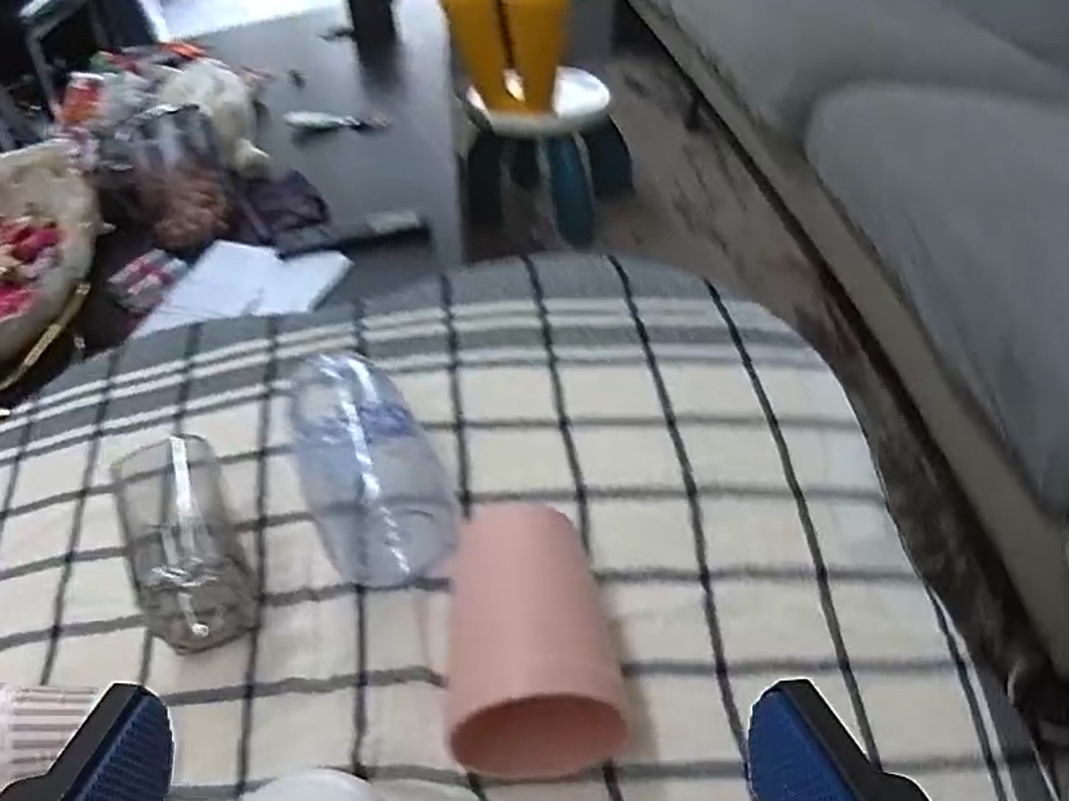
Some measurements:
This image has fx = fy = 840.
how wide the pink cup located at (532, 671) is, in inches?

2.5 inches

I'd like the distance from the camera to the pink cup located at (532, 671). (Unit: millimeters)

302 millimeters

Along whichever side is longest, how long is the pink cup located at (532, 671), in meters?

0.119 meters

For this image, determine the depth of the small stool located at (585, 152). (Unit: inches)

57.8 inches

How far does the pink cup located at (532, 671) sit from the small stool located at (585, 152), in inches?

53.5 inches

